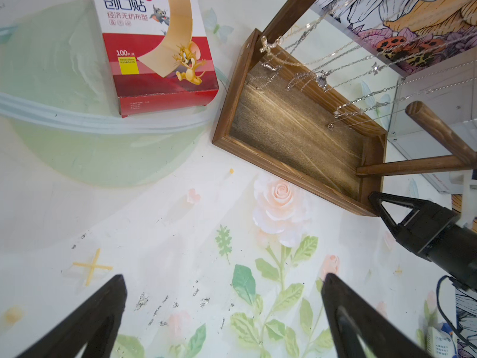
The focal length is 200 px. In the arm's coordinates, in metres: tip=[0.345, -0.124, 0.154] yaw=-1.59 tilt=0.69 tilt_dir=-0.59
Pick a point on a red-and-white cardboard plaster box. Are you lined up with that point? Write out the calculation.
Red-and-white cardboard plaster box: at (160, 62)
Going straight down, the gripper lands at: (174, 232)
Offset right in the picture ~ -0.023 m
Offset up in the picture ~ 0.163 m
Picture right, in the arm's axes = (cos(yaw), sin(yaw)) = (cos(-1.59), sin(-1.59)) = (-0.019, -1.000)
Picture up, in the arm's axes = (-sin(yaw), cos(yaw)) = (1.000, -0.019)
Move = offset right * picture right + offset up * picture up = -0.023 * (-0.019, -1.000) + 0.163 * (1.000, -0.019) = (0.163, 0.020) m
Goal = tip + move = (0.345, -0.124) + (0.163, 0.020) = (0.508, -0.104) m
Distance to move = sqrt(0.163**2 + 0.020**2) = 0.164 m
Lined up (within 0.02 m)? 0.164 >= 0.02, so no
